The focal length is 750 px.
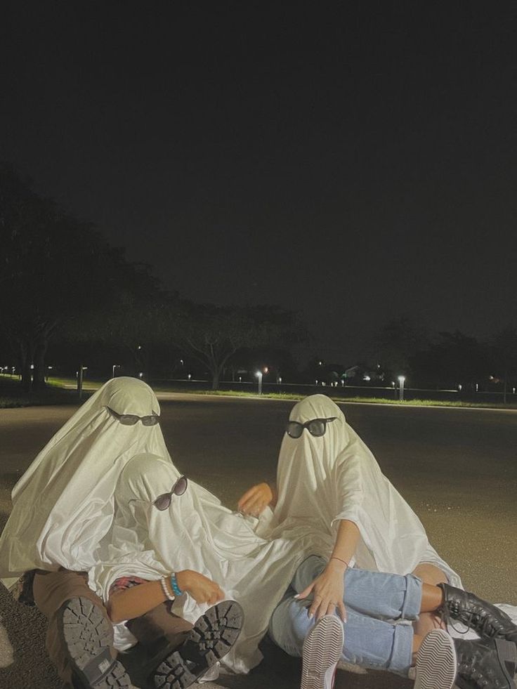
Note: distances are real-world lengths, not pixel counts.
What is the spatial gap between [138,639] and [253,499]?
40.4 inches

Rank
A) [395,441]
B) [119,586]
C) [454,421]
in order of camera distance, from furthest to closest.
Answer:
[454,421] > [395,441] > [119,586]

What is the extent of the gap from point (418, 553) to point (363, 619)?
717mm

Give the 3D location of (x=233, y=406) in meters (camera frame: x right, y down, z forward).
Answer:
(-0.95, 2.36, 28.66)

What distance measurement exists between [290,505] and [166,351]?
2717 inches

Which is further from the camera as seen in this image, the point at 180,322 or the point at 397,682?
the point at 180,322

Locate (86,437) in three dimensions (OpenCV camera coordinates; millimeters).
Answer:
(-838, 452, 3666)

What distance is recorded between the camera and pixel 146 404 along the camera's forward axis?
3.68 meters

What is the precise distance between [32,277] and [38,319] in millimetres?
6387

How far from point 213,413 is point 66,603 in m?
20.7

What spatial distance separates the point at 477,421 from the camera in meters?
23.5

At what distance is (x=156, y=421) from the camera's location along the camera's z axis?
3.79 metres

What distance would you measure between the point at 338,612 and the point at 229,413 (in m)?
21.0

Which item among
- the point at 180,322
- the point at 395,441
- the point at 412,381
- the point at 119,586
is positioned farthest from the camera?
the point at 412,381

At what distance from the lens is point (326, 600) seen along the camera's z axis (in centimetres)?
296

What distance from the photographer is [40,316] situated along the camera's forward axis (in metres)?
33.8

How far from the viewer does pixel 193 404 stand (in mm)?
28453

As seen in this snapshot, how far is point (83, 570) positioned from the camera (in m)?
3.41

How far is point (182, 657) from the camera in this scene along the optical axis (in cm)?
288

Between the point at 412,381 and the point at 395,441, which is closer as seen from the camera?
the point at 395,441

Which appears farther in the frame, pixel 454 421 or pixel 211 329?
pixel 211 329

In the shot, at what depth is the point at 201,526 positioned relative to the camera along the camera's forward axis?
343cm

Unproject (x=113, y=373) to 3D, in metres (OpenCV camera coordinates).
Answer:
(-12.67, 2.58, 65.62)
